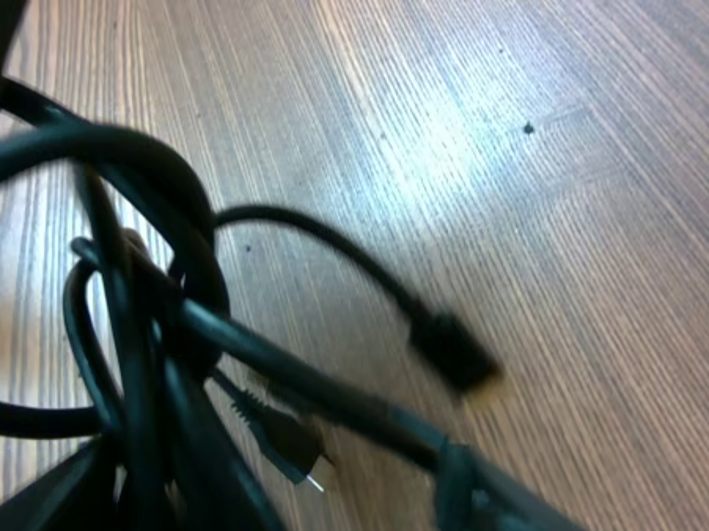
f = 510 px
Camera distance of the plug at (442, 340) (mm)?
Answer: ~221 mm.
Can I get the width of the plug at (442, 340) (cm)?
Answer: ~2.1 cm.
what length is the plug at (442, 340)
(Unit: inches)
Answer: ~1.5 in.
